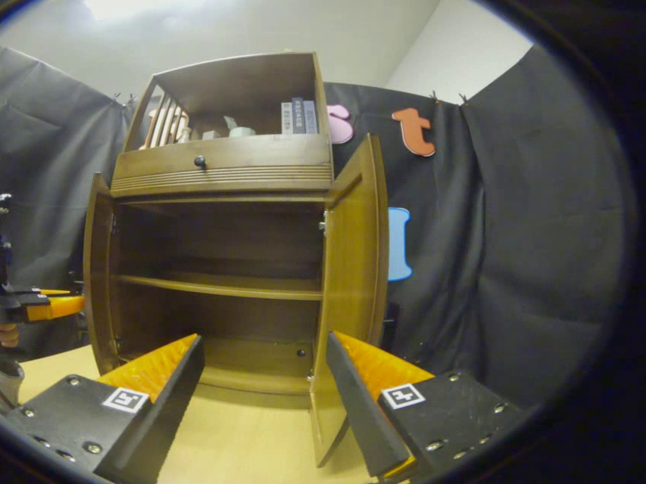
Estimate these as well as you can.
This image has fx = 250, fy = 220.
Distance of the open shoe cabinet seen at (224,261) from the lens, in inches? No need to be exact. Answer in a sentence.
The open shoe cabinet seen at (224,261) has a depth from the camera of 32 inches.
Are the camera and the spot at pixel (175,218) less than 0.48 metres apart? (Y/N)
N
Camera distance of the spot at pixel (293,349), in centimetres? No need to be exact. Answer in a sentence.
The distance from the camera to the spot at pixel (293,349) is 78 centimetres.
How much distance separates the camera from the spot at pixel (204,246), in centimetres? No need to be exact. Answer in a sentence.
Relative to the camera, the spot at pixel (204,246) sits at a depth of 80 centimetres.
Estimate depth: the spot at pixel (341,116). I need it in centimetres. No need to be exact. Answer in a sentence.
The camera is separated from the spot at pixel (341,116) by 96 centimetres.
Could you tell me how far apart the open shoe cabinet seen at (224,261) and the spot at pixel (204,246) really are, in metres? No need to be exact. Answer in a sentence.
The straight-line distance between the open shoe cabinet seen at (224,261) and the spot at pixel (204,246) is 0.10 metres.
